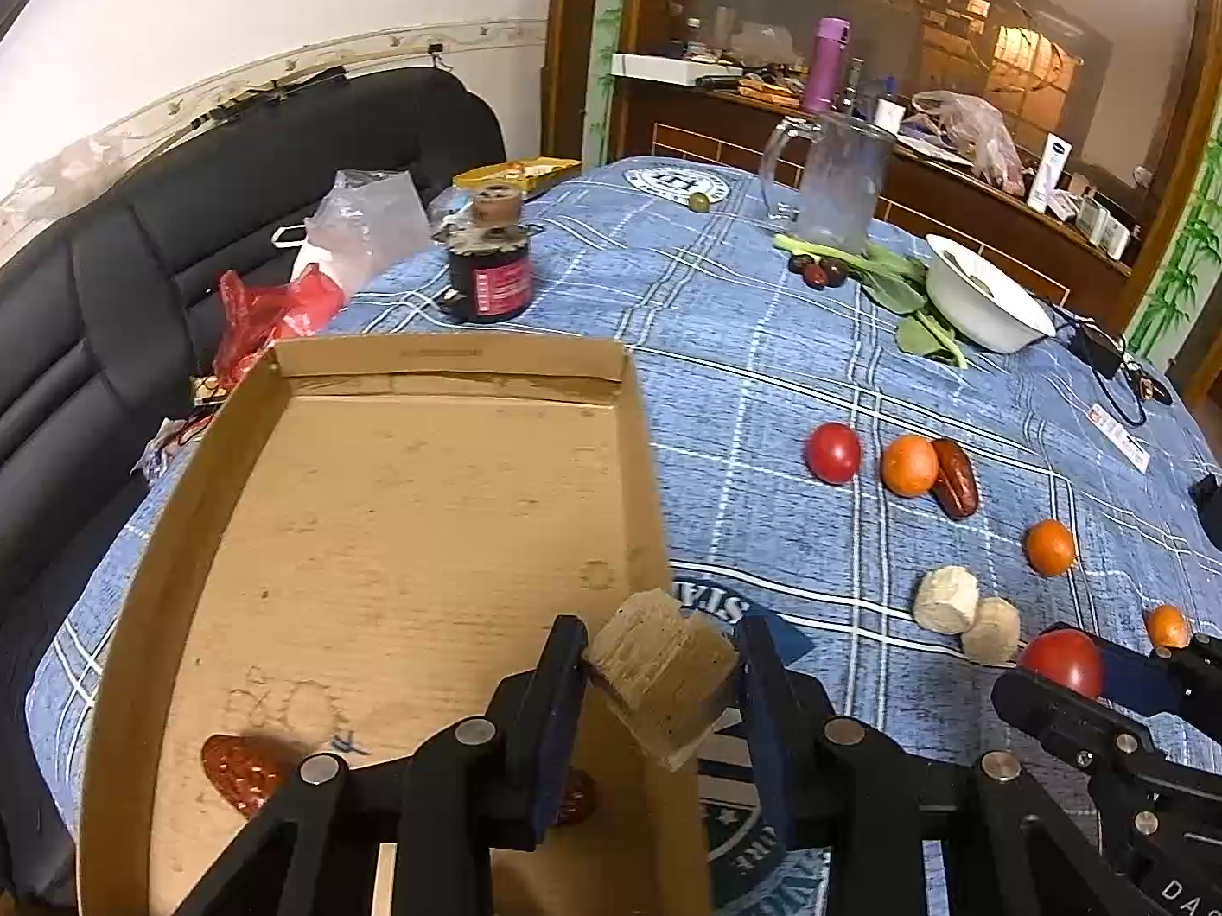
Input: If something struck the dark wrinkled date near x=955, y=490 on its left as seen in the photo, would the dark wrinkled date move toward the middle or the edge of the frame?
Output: The edge.
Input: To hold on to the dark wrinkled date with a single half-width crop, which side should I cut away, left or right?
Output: Left.
